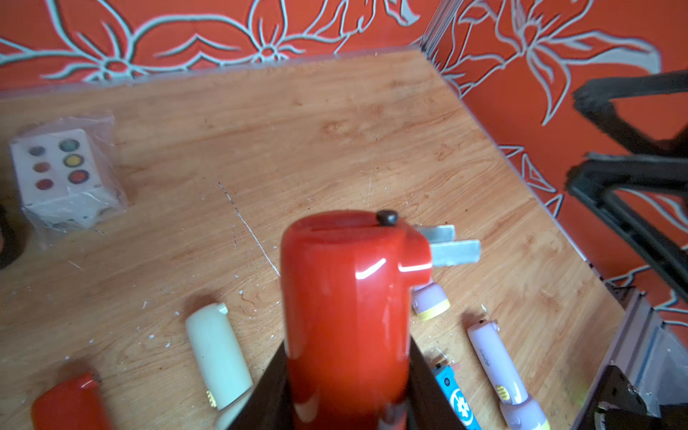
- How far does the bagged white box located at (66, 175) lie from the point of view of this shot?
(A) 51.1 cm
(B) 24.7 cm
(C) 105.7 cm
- B
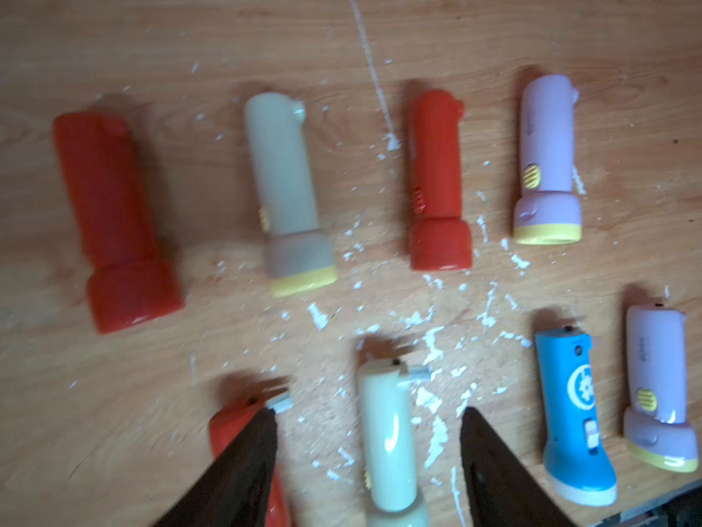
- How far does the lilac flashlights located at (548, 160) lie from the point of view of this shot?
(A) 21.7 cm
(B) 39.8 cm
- A
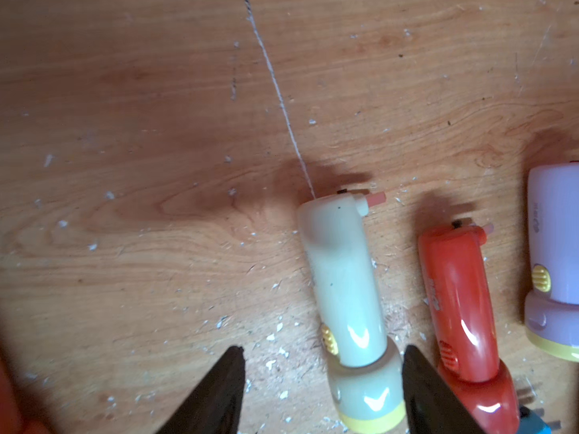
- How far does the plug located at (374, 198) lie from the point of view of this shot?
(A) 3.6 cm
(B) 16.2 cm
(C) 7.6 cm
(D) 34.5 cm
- B
